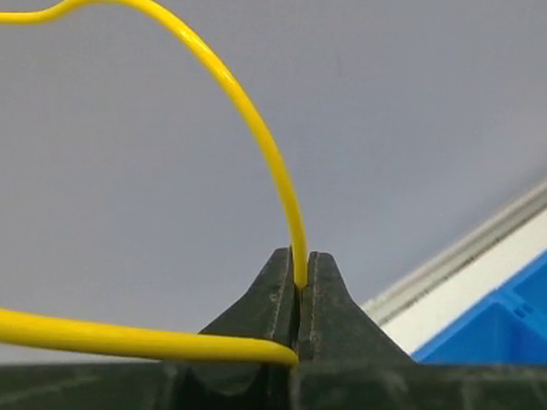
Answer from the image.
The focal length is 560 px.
How far away does the spot at (132, 115) sit from the point where this was shot?
(a) 66 cm
(b) 44 cm
(b) 44 cm
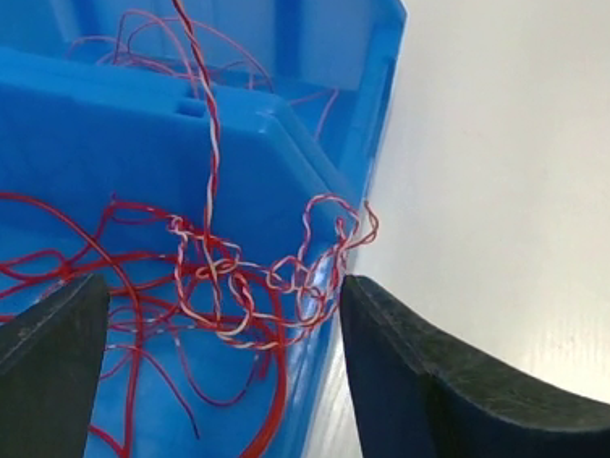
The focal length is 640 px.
How far away does the spot at (70, 29) sit from the point where this was shot?
(a) 87 cm
(b) 41 cm
(c) 59 cm
(d) 28 cm
(b) 41 cm
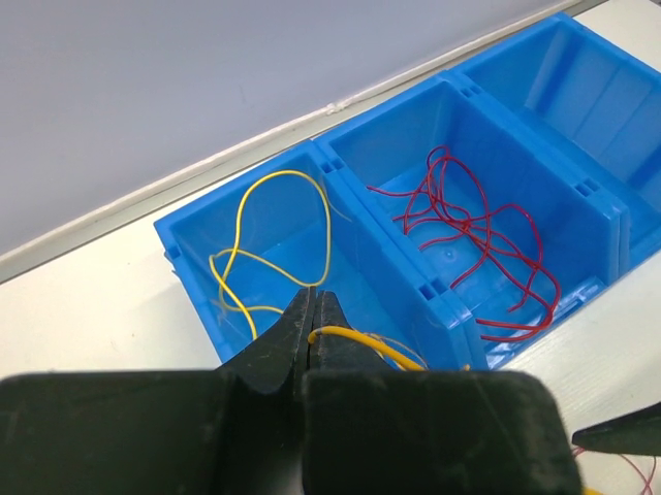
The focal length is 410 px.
How far away does the spot at (626, 241) sit from the point where this was shot?
(a) 13 cm
(b) 20 cm
(c) 8 cm
(d) 32 cm
(d) 32 cm
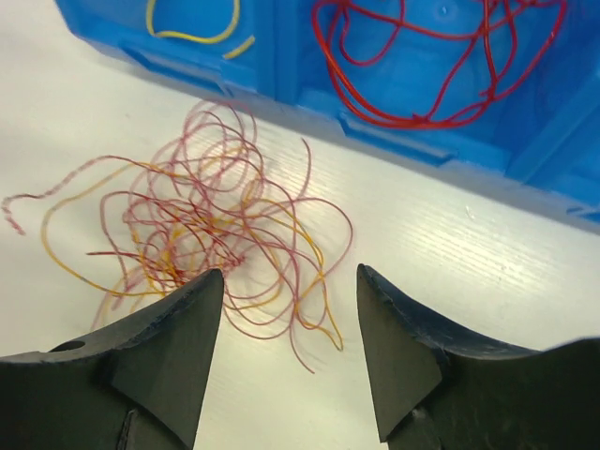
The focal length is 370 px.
How far away does the spot at (126, 152) sit from the point where this was shot?
(a) 30 cm
(b) 99 cm
(c) 17 cm
(d) 54 cm
(a) 30 cm
